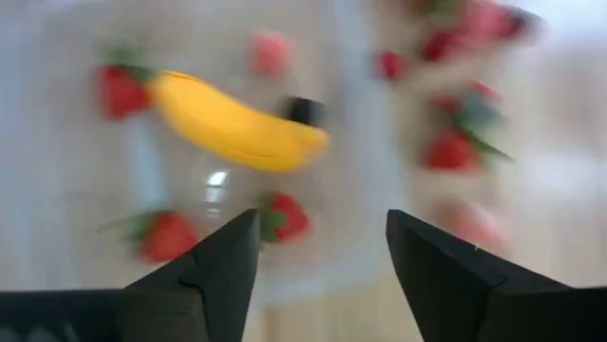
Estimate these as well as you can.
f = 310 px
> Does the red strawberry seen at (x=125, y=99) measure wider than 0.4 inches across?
Yes
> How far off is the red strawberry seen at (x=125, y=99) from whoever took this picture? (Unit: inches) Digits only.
6.9
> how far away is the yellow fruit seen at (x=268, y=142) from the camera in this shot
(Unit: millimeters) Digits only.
170
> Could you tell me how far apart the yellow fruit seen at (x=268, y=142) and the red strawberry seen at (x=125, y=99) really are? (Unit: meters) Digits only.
0.086
